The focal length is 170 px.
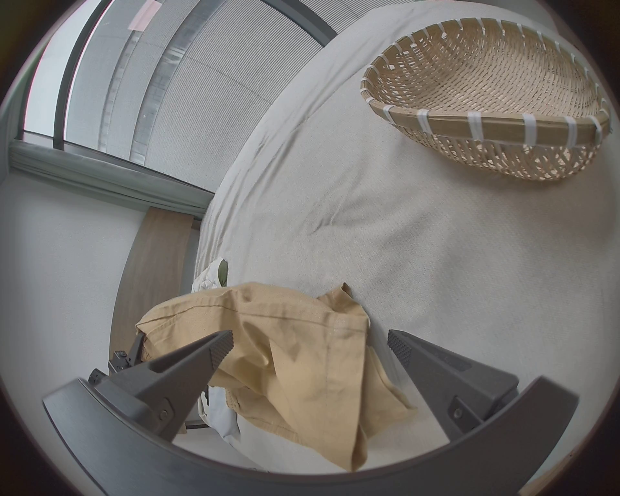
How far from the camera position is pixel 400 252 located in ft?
0.494

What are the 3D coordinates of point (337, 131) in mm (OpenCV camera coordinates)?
(51, -211, 266)

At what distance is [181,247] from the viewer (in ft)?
3.402

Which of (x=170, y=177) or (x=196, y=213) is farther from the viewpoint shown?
(x=196, y=213)

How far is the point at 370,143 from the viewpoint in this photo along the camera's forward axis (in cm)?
20.5

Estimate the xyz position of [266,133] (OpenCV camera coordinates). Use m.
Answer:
(-0.181, -0.477, 0.603)

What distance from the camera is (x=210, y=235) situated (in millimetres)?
836

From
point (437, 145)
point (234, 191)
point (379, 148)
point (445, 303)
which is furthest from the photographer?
point (234, 191)

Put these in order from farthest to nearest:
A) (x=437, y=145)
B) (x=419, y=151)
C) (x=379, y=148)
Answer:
(x=379, y=148) > (x=419, y=151) > (x=437, y=145)

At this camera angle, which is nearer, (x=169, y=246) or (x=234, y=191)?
(x=234, y=191)

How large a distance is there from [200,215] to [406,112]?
1.540 m

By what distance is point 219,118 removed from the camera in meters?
0.835

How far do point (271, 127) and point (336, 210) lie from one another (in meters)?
0.589

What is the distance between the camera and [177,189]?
1.003 metres

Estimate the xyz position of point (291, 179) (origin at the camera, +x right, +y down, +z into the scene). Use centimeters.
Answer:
(-3.8, -14.6, 33.7)

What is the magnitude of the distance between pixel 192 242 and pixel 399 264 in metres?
1.444

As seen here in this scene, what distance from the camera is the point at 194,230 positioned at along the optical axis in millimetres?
1235

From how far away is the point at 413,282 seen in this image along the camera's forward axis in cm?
13.5

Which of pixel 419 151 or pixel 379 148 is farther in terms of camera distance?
pixel 379 148

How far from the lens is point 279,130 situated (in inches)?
19.07

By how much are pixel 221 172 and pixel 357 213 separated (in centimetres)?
130.5

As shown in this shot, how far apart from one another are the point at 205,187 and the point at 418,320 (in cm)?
152.2

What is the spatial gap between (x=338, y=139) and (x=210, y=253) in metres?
0.767
